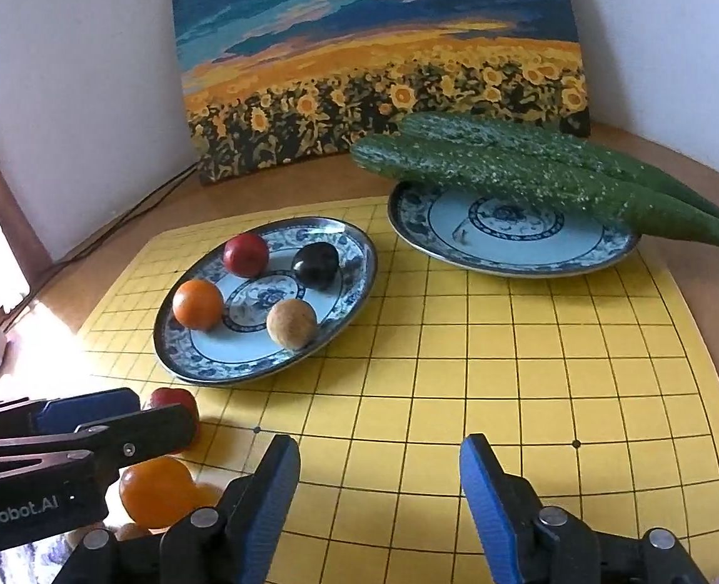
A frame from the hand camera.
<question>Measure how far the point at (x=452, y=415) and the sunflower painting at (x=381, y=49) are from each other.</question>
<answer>15.8 inches.</answer>
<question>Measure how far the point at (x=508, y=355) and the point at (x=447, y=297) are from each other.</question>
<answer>2.0 inches.</answer>
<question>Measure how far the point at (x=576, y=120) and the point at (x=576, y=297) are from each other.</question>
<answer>11.9 inches.</answer>
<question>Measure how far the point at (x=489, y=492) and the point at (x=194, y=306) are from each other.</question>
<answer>7.4 inches.</answer>
